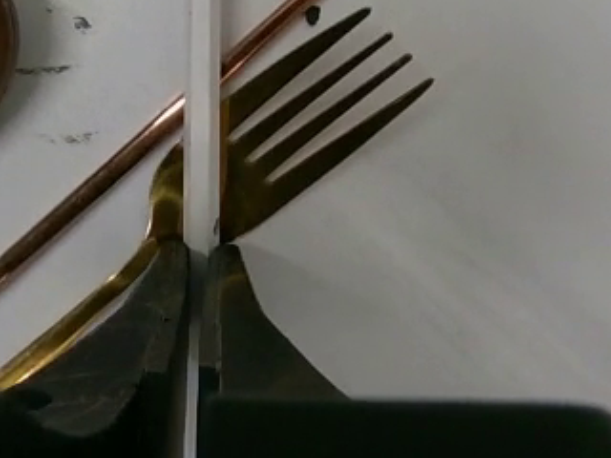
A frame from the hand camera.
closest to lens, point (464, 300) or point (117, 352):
point (117, 352)
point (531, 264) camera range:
162 mm
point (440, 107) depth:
148 mm
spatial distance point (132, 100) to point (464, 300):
80 mm
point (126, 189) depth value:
144 mm
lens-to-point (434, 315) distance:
163 mm
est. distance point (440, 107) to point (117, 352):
85 mm
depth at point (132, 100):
138 mm
